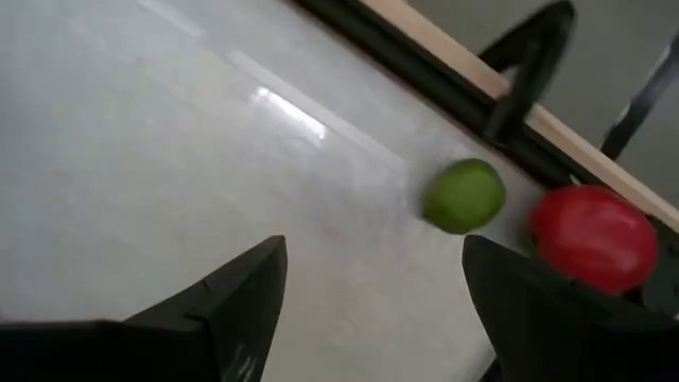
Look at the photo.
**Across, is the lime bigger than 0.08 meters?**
no

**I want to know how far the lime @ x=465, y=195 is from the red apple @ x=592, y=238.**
0.071 meters

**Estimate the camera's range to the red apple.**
0.188 meters

